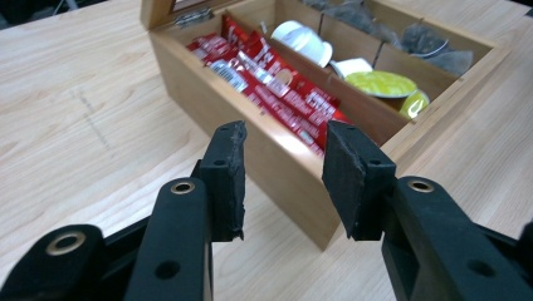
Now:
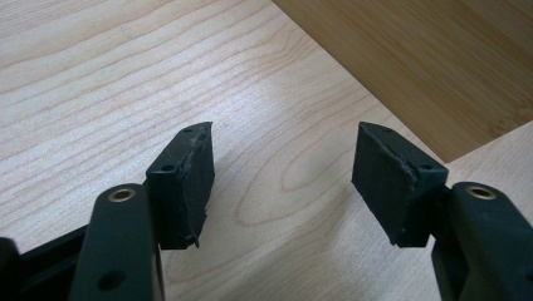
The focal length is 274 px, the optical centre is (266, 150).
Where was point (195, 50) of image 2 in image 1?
hidden
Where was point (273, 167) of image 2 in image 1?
[216, 262]
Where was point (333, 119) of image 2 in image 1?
[255, 228]
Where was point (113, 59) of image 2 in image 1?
[130, 201]
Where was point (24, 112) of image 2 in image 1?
hidden
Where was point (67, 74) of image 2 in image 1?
[104, 213]
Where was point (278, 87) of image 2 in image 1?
hidden
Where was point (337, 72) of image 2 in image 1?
[260, 196]
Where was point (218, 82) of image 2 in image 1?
hidden
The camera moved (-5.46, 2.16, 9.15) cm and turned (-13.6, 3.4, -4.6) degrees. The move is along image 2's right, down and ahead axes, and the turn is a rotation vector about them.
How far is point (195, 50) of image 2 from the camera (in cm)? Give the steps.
Match in image 1: hidden, so can't triangulate
Depth ≈ 13.1 cm
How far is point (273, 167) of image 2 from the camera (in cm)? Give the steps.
Match in image 1: (216, 262)
Lens distortion: small
Without the rotation = (216, 262) rotated by (13.6, -3.4, 4.6) degrees = (197, 188)
Shift in x = 197 − 273 = -76 px
Pixels from centre = 197 − 266 = -69 px
Depth = (focal length × move right − pixels from centre × move ahead) ÷ shift = (274 × (-5.46) − (-69) × 9.15) ÷ (-76) = (-1496.04 − (-631.35)) ÷ (-76) = -864.69 ÷ (-76) = 11.4 cm
